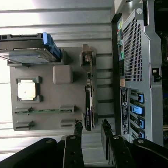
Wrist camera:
Measured from the camera, the gpu seen at (89, 104) is 27.8 centimeters away.
Measured from the camera, the tray seen at (66, 99) is 35.2 centimeters away.
Measured from the camera, the case wall seen at (135, 52) is 23.7 centimeters away.
Measured from the camera, the surface at (125, 24) is 27.9 centimeters away.
Measured from the camera, the surface at (166, 83) is 34.1 centimeters away.
